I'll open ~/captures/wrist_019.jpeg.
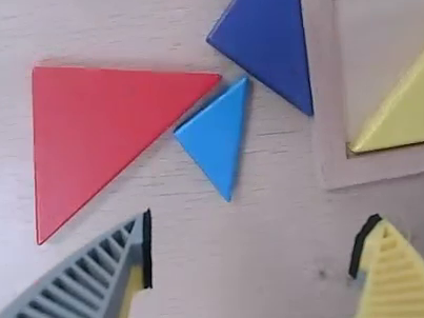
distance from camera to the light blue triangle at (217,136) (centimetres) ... 18.1
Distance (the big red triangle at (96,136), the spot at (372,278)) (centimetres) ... 11.0
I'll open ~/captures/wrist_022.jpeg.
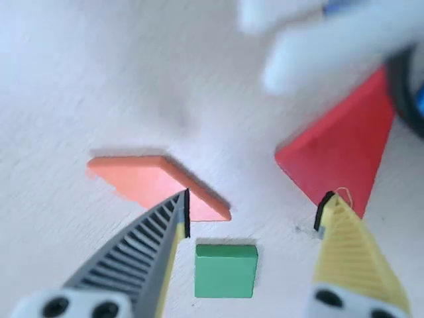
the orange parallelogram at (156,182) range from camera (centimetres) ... 14.0
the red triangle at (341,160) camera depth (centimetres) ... 14.0
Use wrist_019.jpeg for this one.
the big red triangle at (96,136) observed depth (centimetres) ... 17.6
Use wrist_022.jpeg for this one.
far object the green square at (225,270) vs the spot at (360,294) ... green square at (225,270)
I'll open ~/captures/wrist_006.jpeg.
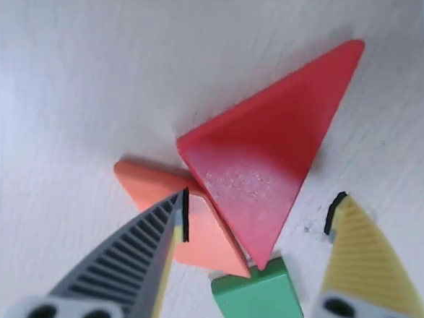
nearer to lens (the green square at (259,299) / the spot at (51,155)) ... spot at (51,155)
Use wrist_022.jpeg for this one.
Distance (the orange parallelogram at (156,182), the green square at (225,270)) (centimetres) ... 6.5
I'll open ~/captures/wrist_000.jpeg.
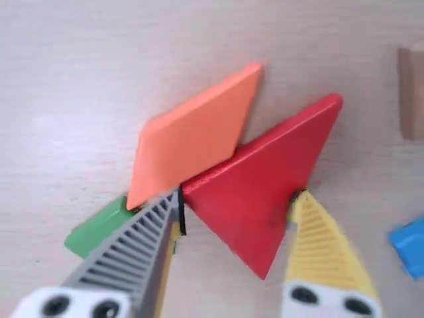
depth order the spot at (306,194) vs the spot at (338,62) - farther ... spot at (306,194)
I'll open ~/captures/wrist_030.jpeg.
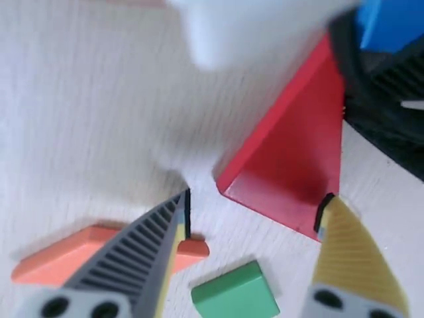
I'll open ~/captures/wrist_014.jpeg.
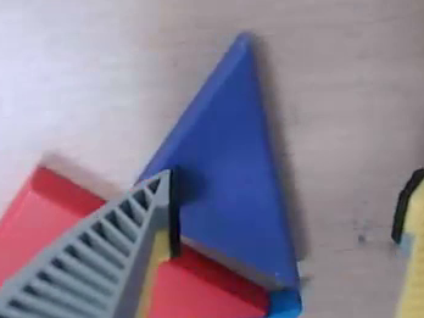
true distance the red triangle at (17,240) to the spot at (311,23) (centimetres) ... 8.2
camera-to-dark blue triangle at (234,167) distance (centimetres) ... 12.3
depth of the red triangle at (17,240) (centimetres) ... 13.0
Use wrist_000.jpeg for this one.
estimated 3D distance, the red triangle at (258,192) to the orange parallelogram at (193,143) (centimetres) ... 3.3
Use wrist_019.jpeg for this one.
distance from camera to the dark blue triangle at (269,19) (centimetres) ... 17.5
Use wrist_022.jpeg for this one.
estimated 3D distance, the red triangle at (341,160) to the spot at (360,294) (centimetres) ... 7.6
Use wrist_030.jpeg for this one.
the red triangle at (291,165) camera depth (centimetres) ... 11.1
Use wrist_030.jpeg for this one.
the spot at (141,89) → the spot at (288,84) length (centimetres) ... 4.9
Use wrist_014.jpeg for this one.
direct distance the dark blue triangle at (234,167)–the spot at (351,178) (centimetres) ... 2.7
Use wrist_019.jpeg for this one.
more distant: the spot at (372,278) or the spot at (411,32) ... spot at (411,32)
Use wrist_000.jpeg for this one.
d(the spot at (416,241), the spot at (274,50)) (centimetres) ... 10.8
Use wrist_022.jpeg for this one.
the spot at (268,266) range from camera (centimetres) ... 17.4
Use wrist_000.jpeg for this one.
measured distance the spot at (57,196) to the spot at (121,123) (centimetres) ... 4.5
